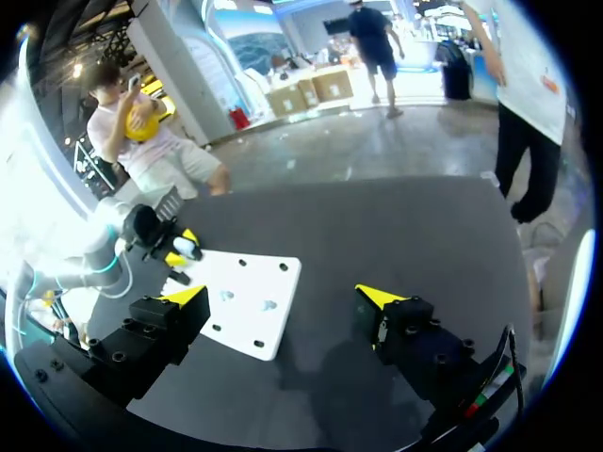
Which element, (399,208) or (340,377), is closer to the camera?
(340,377)

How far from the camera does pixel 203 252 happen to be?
394 millimetres

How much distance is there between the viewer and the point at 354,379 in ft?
0.536

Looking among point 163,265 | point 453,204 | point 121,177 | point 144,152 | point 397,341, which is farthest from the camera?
point 121,177

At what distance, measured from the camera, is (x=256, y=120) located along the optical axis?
125.90 inches

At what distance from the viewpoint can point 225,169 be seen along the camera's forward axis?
3.881ft

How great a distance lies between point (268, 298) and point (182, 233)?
0.271m

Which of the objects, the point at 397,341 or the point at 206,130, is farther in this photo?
the point at 206,130

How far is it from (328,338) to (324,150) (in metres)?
1.924

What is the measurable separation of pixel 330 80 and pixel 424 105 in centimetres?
141.7

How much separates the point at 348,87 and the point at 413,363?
324.2 centimetres

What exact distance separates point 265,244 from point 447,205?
12.78 inches

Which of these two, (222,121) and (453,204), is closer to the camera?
(453,204)

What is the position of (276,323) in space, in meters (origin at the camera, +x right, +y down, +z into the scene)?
(-0.018, 0.140, 0.242)

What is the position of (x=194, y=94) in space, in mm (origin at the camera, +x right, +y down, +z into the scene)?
(-1537, -2023, 2492)

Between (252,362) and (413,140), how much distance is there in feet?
6.564

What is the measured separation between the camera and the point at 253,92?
2.958 metres

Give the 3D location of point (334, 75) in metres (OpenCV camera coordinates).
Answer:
(0.651, -2.126, 2.335)

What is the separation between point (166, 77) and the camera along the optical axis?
6.961ft

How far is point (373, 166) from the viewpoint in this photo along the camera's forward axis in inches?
58.37

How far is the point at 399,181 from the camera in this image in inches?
12.84

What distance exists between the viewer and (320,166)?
1743 millimetres

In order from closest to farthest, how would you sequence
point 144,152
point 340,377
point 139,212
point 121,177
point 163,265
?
point 340,377, point 139,212, point 163,265, point 144,152, point 121,177
